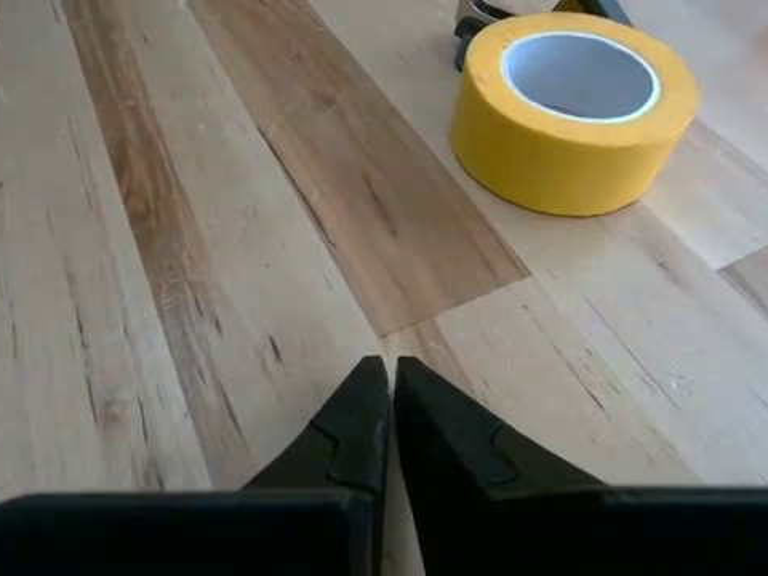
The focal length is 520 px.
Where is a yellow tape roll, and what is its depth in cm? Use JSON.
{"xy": [580, 90], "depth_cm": 15.2}
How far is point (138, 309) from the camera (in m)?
0.124
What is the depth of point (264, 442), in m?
0.107
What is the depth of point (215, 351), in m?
0.118
